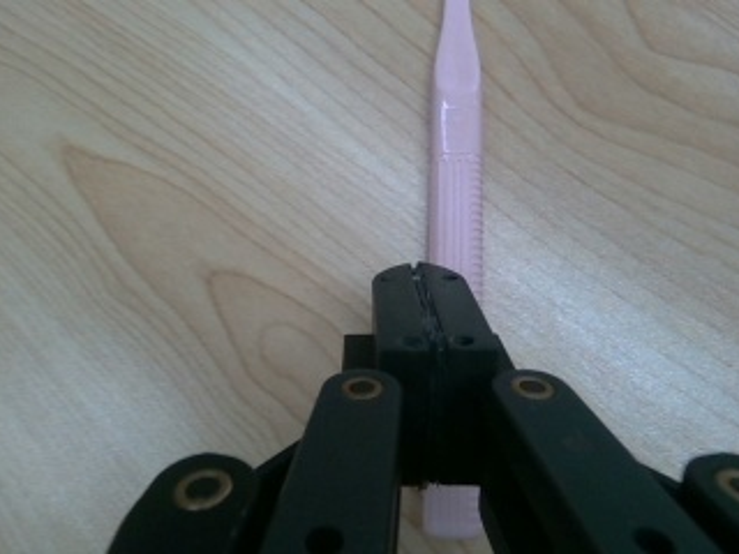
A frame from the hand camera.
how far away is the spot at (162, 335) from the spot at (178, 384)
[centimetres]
Around 1.3 cm.
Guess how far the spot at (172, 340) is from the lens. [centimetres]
I'd say 12.6 cm.
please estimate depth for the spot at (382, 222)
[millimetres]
Around 127 mm.
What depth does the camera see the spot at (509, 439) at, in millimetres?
It's 65 mm away.
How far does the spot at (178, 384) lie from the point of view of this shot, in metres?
Roughly 0.123 m from the viewpoint.
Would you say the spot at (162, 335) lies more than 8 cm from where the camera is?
yes
